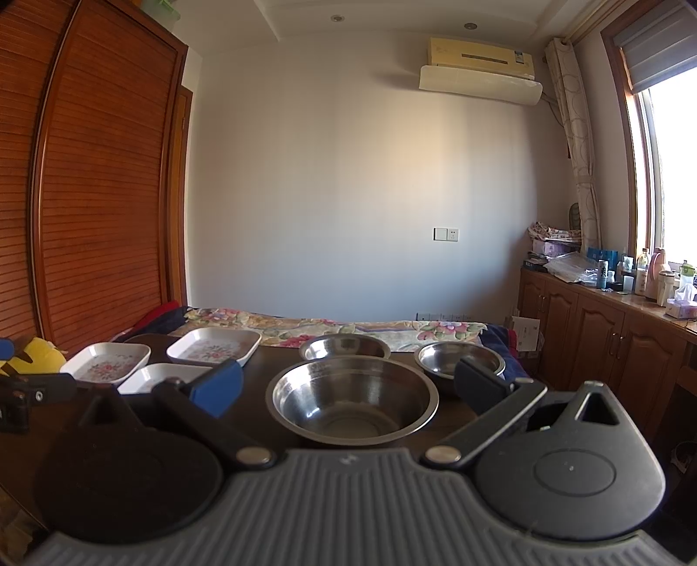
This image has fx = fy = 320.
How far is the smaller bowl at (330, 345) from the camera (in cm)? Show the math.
True size ≈ 13.3 cm
Edges: (300, 347), (387, 345)
Size in the image = √((387 - 300)² + (347 - 345)²) = 87 px
Depth = focal length · true size / size in the image = 320 · 13.3 / 87 = 48.9 cm
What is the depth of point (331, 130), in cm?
209.5
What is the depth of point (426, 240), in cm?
217.3
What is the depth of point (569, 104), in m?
1.53
